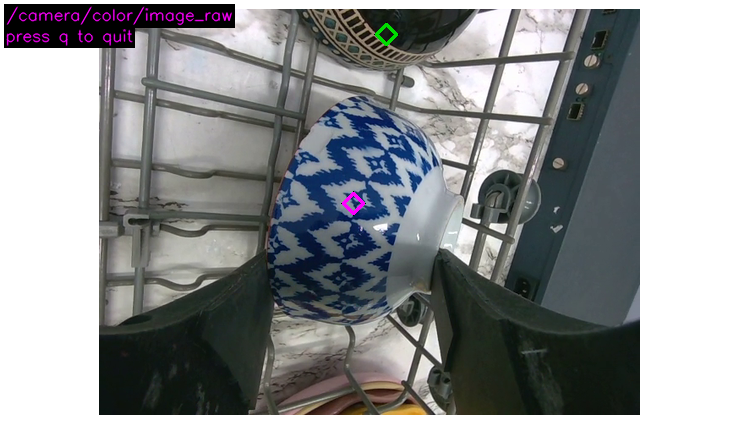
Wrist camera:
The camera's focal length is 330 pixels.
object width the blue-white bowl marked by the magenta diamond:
66 mm.
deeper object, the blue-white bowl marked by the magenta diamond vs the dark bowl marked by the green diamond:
The dark bowl.
